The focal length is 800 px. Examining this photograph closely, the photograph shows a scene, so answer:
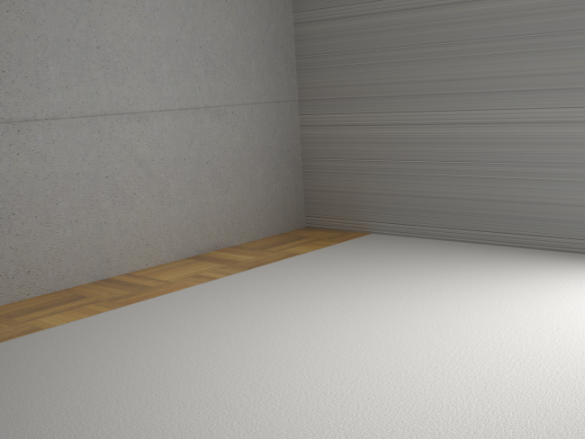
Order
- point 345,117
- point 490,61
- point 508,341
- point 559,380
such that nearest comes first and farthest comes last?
1. point 559,380
2. point 508,341
3. point 490,61
4. point 345,117

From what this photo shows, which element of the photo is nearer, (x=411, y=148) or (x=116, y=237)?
(x=116, y=237)

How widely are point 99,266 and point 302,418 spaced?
2.79m

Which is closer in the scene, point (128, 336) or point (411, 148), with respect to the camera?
point (128, 336)

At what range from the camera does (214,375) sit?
3509 mm

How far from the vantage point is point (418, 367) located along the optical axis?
3420 mm

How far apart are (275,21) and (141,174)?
5.91 feet

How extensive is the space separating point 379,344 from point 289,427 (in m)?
0.92

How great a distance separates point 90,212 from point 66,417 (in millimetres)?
2346

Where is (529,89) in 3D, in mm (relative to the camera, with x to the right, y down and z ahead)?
(1601, -870, 5243)

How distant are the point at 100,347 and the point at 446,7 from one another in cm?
333

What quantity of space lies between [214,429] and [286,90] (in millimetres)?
4059

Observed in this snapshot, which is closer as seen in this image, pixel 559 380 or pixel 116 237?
pixel 559 380

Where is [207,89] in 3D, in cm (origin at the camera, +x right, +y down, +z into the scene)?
(-64, -98, 597)

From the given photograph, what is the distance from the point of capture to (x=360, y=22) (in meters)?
6.12

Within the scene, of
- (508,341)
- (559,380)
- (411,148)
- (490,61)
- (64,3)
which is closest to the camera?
(559,380)

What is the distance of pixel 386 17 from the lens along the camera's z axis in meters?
5.94

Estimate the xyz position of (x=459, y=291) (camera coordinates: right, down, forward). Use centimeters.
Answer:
(94, 40, 452)

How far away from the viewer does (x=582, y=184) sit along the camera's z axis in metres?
5.11

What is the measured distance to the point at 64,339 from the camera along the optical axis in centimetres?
418

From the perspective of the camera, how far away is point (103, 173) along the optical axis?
5.39 m

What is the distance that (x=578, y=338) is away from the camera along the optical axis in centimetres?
362

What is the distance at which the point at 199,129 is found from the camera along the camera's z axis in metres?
5.95
